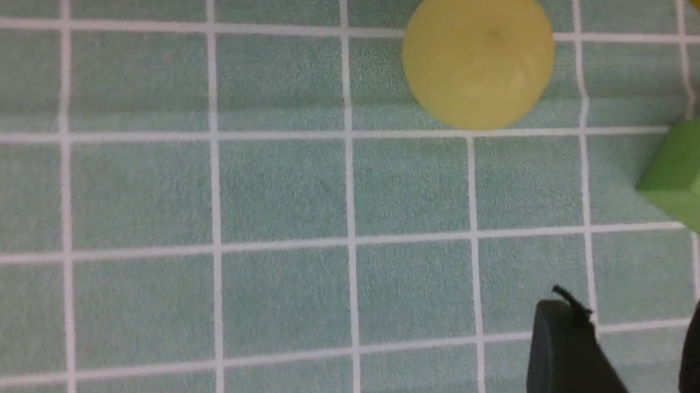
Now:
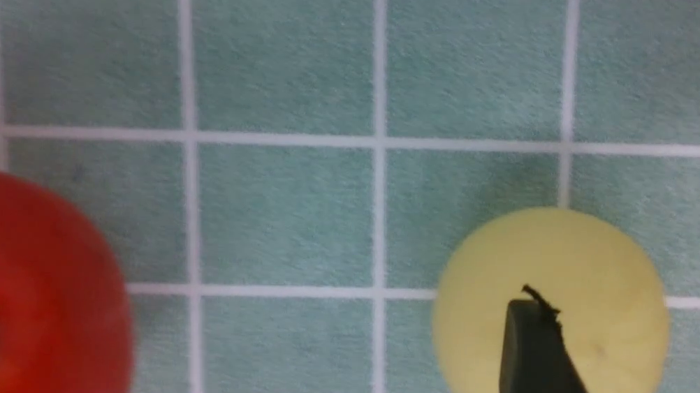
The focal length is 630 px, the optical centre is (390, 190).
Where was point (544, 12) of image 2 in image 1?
out of view
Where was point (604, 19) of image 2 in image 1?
out of view
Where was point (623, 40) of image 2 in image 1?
out of view
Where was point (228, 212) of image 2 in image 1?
out of view
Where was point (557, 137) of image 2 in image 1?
out of view
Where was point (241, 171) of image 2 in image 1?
out of view
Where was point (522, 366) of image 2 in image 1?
on the gripper
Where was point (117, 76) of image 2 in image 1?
out of view
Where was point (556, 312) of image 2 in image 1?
on the gripper
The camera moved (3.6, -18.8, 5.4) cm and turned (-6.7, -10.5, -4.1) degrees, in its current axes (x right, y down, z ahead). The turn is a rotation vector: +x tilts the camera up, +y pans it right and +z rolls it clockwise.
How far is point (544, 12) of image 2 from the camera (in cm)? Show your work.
In image 1: out of view, so can't triangulate
Estimated depth ≈ 16.0 cm
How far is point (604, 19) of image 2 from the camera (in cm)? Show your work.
In image 1: out of view, so can't triangulate
Estimated depth ≈ 16.0 cm
